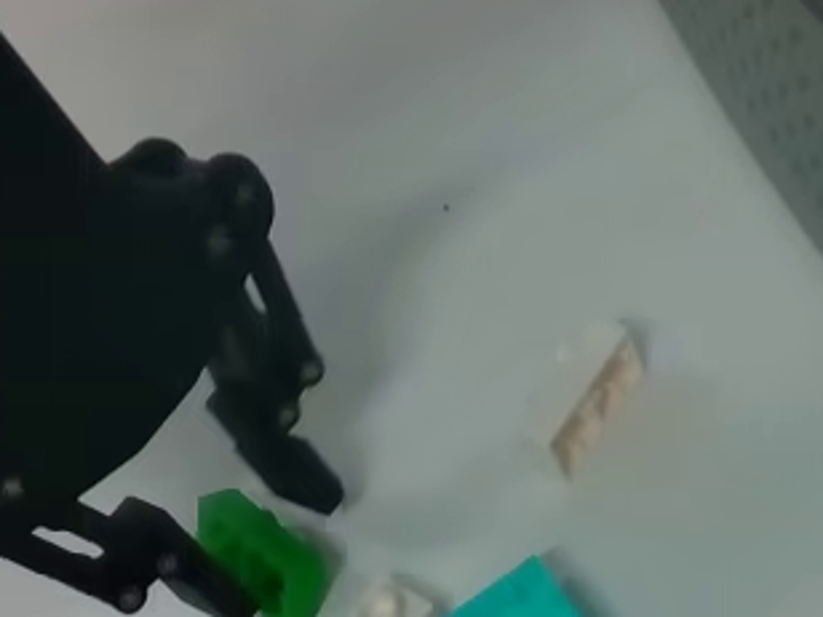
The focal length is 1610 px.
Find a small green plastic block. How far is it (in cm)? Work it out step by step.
Location: (265, 556)
Endpoints: (212, 495), (320, 610)
Size in the image = sqrt((320 - 212)^2 + (610 - 495)^2) = 158 px
Real size: about 3.5 cm
Distance = focal length * real size / size in the image = 1610 * 3.5 / 158 = 35.7 cm
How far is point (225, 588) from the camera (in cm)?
33.0
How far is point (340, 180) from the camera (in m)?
0.402
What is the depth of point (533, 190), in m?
0.382
